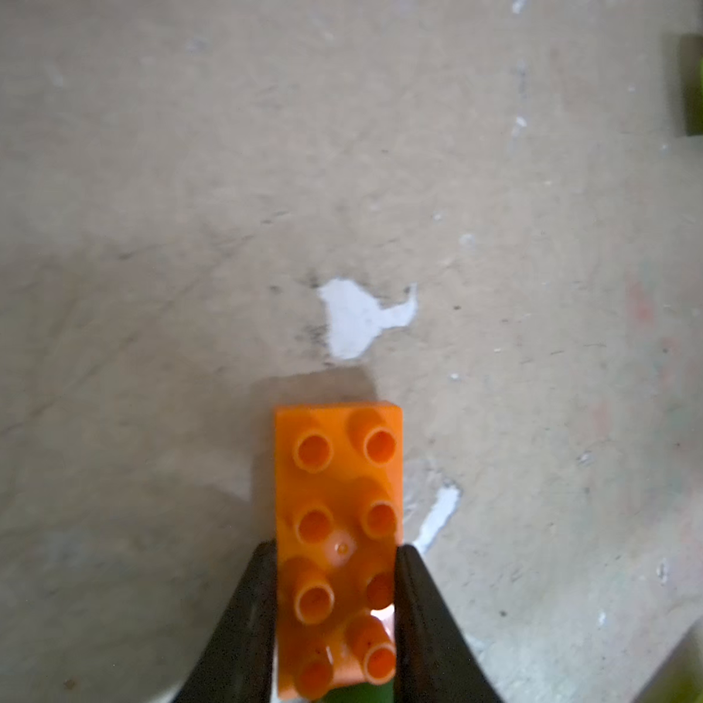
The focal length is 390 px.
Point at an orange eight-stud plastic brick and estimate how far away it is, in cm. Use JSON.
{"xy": [338, 445], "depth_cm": 9.3}
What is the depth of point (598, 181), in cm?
14.4
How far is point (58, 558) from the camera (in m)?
0.082
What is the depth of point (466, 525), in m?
0.123
